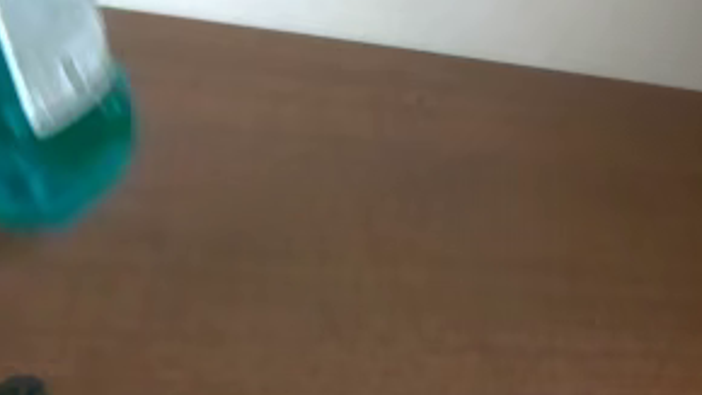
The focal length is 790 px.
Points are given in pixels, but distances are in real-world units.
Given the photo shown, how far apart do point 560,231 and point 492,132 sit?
4.43 inches

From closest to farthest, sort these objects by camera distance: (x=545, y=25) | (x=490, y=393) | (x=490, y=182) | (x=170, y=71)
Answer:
1. (x=490, y=393)
2. (x=490, y=182)
3. (x=170, y=71)
4. (x=545, y=25)

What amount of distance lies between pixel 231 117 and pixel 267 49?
10.9 cm

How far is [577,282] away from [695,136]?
0.26 metres

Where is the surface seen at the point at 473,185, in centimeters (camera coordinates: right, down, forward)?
(7.6, -0.8, 48.0)

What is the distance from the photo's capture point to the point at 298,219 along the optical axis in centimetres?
42.2

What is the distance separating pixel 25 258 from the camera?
1.194 feet

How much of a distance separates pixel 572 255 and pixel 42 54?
0.29m

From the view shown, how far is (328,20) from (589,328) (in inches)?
13.41

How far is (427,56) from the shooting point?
0.63 metres

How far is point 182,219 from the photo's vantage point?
405 millimetres

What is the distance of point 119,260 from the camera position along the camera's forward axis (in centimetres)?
37.2

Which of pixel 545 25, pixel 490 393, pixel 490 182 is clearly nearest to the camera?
pixel 490 393

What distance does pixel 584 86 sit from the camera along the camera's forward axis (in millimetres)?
643

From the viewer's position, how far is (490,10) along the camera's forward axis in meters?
0.63

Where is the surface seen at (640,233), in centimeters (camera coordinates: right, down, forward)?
(17.7, 2.2, 46.9)

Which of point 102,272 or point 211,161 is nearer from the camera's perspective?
point 102,272

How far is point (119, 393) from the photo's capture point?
1.026 feet

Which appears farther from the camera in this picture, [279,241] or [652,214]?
[652,214]

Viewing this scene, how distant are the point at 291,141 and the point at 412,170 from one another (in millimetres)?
76

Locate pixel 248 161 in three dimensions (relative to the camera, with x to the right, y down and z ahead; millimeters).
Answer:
(-58, -22, 460)

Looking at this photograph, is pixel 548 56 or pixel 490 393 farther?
pixel 548 56

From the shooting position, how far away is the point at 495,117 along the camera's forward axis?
563mm
